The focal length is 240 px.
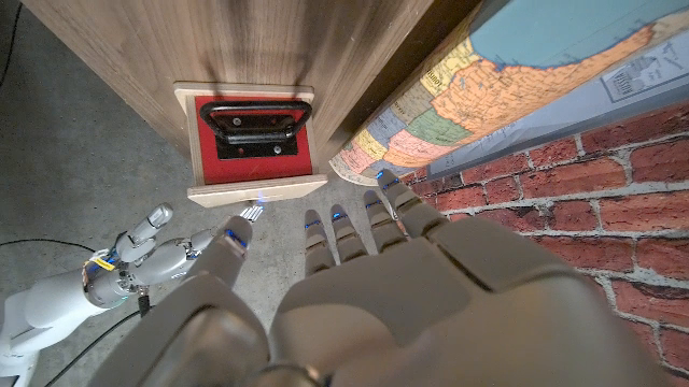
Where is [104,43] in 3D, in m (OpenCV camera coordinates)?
(-0.181, -0.112, 0.183)

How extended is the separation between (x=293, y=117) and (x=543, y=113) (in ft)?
1.118

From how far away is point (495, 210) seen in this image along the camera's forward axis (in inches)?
26.55

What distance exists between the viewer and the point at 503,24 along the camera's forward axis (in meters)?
0.143

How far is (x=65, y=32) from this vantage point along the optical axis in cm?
16.9

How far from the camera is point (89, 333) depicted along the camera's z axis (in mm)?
741

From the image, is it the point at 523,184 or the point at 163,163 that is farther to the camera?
the point at 163,163

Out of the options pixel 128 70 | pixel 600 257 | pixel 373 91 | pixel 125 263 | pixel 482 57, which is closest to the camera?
pixel 482 57

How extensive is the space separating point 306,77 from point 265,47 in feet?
0.207

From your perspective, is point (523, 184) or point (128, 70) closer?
point (128, 70)

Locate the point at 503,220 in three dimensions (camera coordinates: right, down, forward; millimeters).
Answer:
(453, 52, 660)

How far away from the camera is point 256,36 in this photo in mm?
202

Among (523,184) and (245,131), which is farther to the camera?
(523,184)

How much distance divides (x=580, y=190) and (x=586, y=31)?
1.701 feet

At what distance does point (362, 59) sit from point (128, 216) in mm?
958

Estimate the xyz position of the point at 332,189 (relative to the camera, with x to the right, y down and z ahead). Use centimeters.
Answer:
(-3.7, -4.7, 113.2)

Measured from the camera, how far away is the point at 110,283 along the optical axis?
1.233 feet

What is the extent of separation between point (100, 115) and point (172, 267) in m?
0.789

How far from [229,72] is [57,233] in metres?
0.960

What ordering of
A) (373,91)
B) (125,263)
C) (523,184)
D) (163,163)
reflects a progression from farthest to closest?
(163,163) → (523,184) → (125,263) → (373,91)

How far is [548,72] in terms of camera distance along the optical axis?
0.517 ft

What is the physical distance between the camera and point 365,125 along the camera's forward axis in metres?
0.323

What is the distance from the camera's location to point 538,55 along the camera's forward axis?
0.485ft
